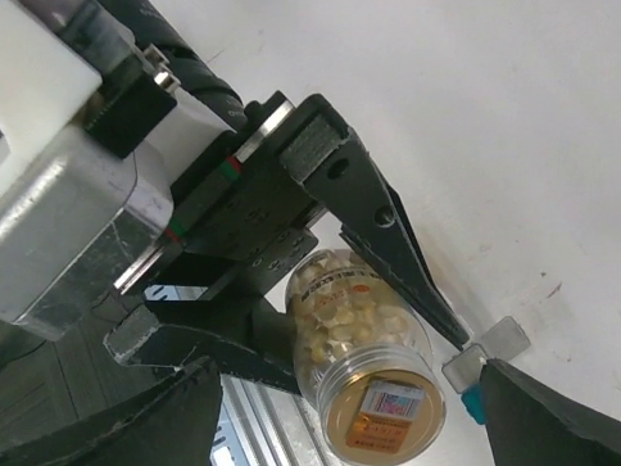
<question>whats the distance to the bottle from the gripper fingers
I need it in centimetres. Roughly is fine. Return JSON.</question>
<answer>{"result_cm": 1}</answer>
